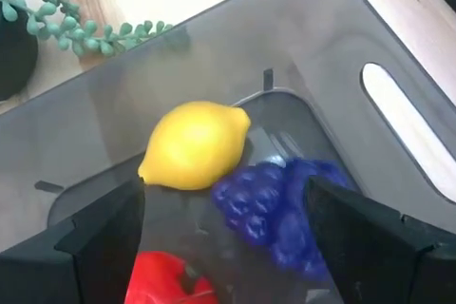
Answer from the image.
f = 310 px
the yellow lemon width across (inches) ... 2
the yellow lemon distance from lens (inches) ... 6
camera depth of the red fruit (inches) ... 5
